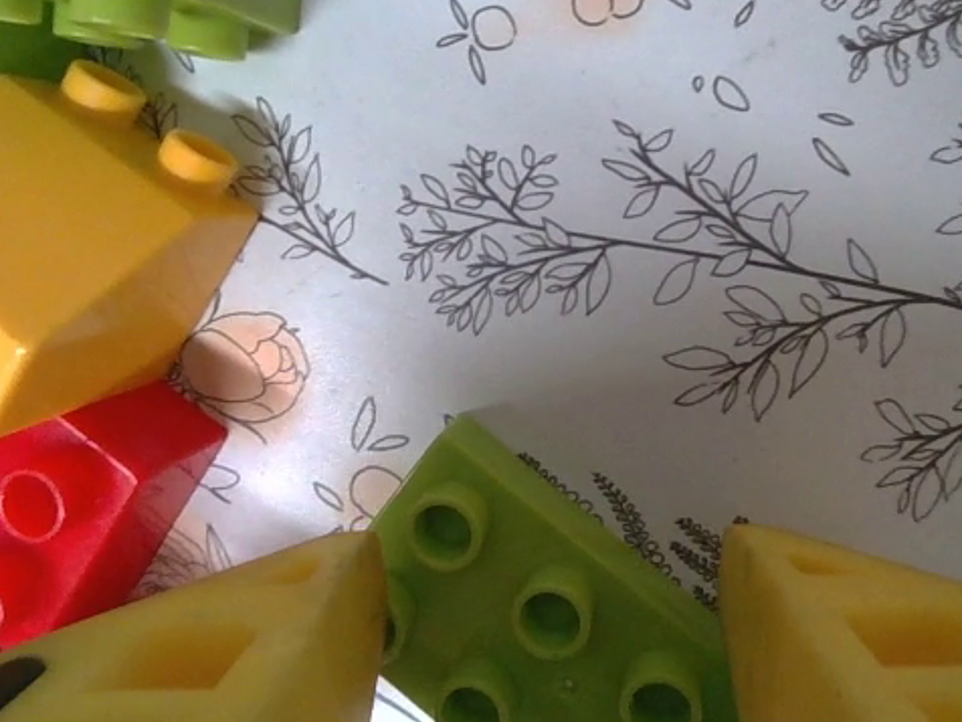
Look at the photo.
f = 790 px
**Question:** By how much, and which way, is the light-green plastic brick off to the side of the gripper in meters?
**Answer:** Left by 0.004 meters.

